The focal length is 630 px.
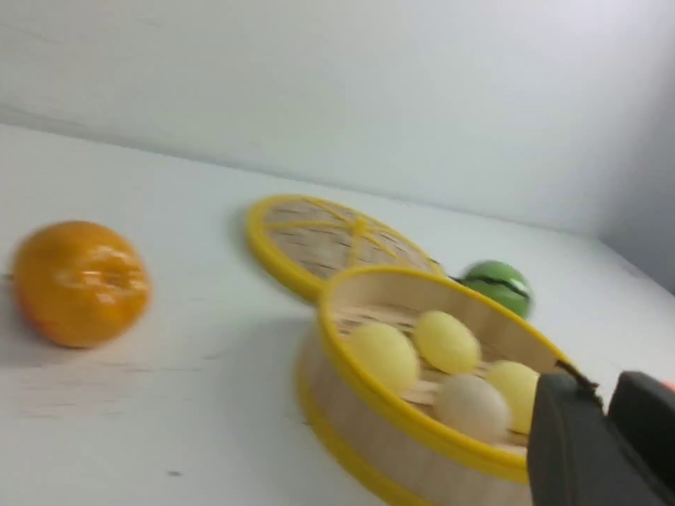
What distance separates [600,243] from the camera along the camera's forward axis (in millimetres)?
1173

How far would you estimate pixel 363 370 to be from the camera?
39.1 cm

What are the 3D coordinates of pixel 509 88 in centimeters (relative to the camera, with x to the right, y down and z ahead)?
(24.6, -23.5, 91.1)

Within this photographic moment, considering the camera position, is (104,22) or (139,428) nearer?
(139,428)

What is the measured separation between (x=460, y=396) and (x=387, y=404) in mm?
66

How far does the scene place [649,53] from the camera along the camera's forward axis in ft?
3.210

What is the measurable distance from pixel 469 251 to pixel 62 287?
59.5cm

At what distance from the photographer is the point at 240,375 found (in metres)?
0.447

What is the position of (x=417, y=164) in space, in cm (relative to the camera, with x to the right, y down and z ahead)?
(11.5, -12.9, 91.6)

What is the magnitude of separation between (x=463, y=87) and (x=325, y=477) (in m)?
0.638

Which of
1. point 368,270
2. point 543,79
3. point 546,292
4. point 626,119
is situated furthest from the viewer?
point 626,119

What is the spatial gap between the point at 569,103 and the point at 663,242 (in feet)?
1.544

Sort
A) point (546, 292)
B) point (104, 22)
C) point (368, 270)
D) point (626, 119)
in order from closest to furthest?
point (368, 270) → point (104, 22) → point (546, 292) → point (626, 119)

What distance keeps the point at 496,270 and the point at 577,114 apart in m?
0.489

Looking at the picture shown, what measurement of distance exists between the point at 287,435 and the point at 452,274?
1.322 ft

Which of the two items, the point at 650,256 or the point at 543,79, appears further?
the point at 650,256

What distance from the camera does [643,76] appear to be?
3.281ft

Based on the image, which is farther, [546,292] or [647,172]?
[647,172]

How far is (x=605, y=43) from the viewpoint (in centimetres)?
93.5

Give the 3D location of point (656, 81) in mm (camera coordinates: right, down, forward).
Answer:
(510, -274, 1016)

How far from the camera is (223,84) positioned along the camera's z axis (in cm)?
74.2

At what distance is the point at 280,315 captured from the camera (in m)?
0.536

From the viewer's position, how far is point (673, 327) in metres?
0.901
